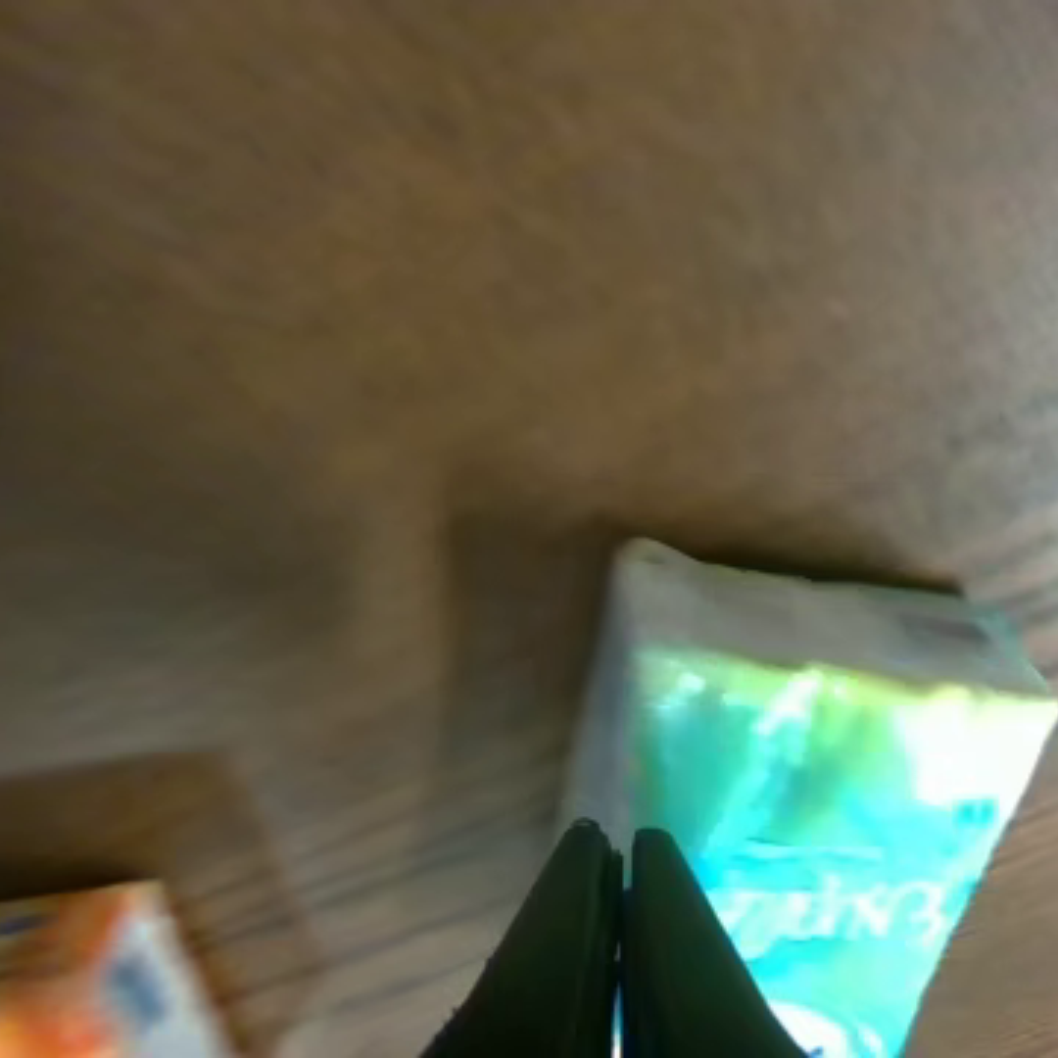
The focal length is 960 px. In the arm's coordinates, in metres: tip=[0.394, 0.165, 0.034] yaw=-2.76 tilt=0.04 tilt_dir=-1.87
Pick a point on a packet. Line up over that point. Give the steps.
Packet: pixel (821, 718)
Going straight down, the gripper lands at: (610, 786)
Offset right in the picture ≈ 0.022 m
Offset up in the picture ≈ 0.009 m
Picture right, in the arm's axes = (cos(yaw), sin(yaw)) = (cos(-2.76), sin(-2.76)) = (-0.928, -0.372)
Picture up, in the arm's axes = (-sin(yaw), cos(yaw)) = (0.372, -0.928)
Move = offset right × picture right + offset up × picture up = 0.022 × (-0.928, -0.372) + 0.009 × (0.372, -0.928) = (-0.017, -0.017) m
Goal = tip + move = (0.394, 0.165) + (-0.017, -0.017) = (0.377, 0.148) m
Length of the move = √((-0.017)² + (-0.017)²) = 0.024 m
Lined up before moving (within 0.02 m)? 0.024 ≥ 0.02, so no
